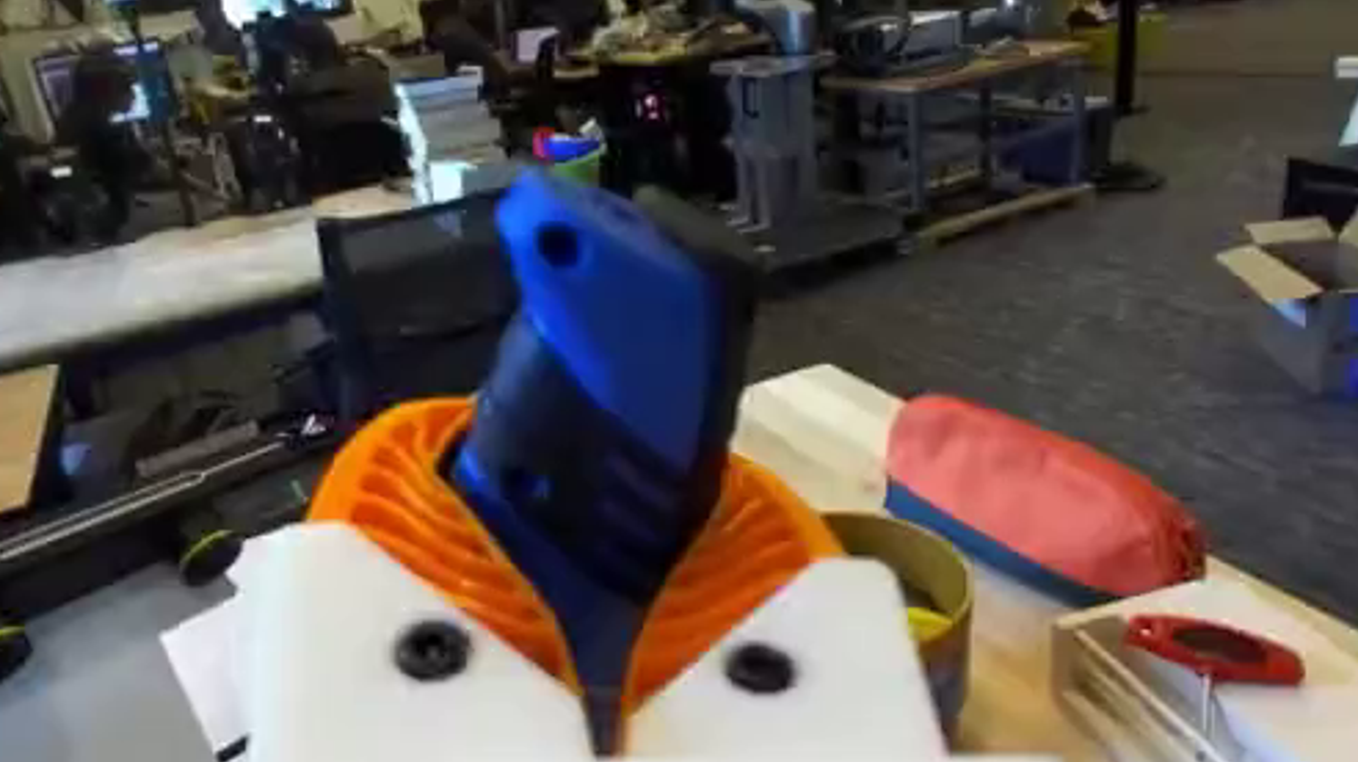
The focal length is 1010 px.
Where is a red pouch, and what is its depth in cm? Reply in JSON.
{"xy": [1047, 509], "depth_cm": 65.1}
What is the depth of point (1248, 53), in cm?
625.4
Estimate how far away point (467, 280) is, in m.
1.841
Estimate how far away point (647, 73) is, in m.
4.540
